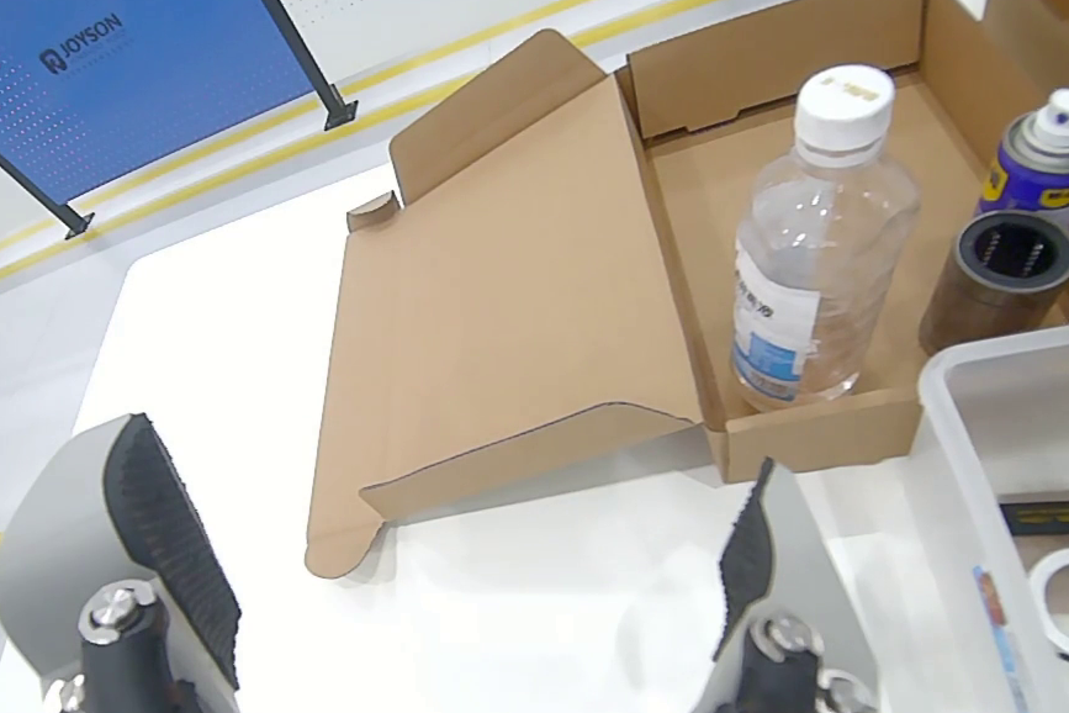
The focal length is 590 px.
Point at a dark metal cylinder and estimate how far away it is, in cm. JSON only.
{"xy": [1009, 265], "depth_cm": 27.2}
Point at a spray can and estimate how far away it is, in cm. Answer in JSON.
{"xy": [1053, 152], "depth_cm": 24.7}
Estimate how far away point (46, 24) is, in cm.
202.8
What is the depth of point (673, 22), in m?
1.904
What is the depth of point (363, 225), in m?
0.550
